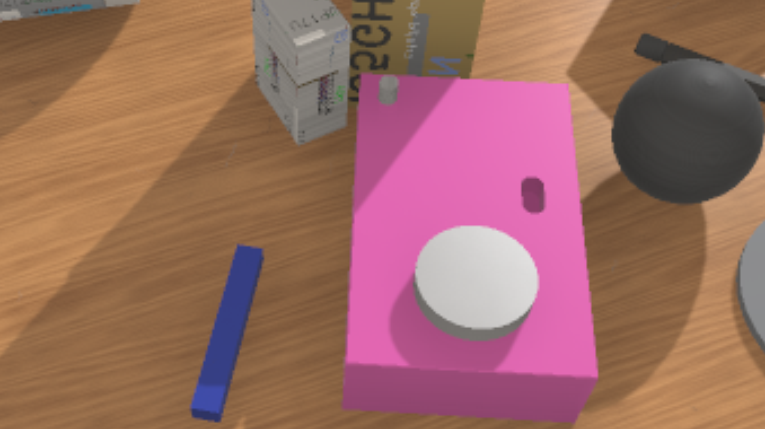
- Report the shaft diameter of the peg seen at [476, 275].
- 0.042 meters
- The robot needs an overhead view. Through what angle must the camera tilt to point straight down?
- 36°
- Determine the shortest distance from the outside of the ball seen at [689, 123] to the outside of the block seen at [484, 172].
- 0.019 meters
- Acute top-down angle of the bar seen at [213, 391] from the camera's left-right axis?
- 81°
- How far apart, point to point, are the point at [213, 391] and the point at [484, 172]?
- 0.129 meters
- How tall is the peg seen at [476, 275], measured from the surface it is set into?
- 0.008 meters
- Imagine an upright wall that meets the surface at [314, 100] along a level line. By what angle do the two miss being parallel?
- 0°
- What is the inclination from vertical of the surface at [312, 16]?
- 90°
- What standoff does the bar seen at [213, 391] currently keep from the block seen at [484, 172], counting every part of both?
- 0.034 meters
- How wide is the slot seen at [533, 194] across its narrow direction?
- 0.009 meters
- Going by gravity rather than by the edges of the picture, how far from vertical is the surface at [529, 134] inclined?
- 90°
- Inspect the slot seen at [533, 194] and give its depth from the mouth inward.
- 0.009 meters
